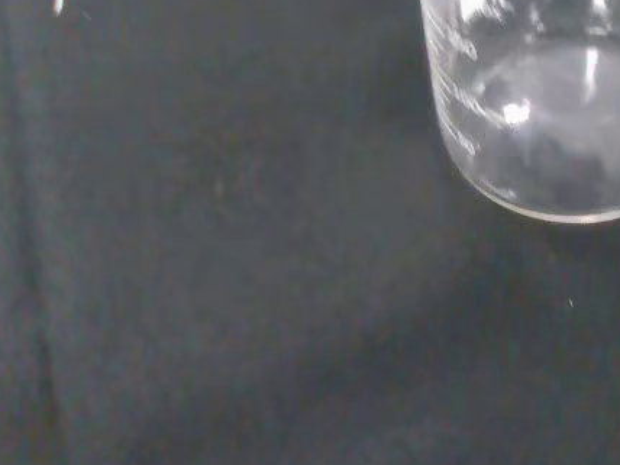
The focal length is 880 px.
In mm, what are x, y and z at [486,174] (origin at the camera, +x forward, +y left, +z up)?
(204, -41, 14)

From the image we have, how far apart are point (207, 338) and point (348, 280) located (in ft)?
0.117

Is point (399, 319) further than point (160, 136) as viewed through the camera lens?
No

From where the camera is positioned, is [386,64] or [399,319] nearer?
[399,319]

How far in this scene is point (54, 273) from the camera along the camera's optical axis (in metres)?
0.226

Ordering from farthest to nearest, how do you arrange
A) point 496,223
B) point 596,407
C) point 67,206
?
point 67,206 → point 496,223 → point 596,407

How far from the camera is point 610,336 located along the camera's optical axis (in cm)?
19.3

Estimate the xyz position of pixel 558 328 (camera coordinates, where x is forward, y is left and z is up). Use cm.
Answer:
(19.6, -5.5, -2.1)

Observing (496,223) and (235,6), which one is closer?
(496,223)

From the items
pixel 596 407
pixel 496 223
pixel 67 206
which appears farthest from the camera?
pixel 67 206

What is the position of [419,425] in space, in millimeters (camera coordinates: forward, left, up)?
(192, -24, -42)

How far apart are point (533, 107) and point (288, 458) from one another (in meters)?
0.091

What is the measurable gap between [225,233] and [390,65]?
0.064 meters

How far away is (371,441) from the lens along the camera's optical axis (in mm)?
192

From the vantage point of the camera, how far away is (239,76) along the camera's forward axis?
0.243 metres

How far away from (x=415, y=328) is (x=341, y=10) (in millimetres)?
97

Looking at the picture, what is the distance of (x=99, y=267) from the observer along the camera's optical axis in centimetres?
22.4

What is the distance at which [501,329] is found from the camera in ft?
0.649

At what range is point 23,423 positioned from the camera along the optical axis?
0.209 meters

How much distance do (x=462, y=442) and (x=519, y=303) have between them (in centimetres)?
3.4

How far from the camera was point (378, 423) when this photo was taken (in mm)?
193

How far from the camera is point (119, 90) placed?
9.78 inches
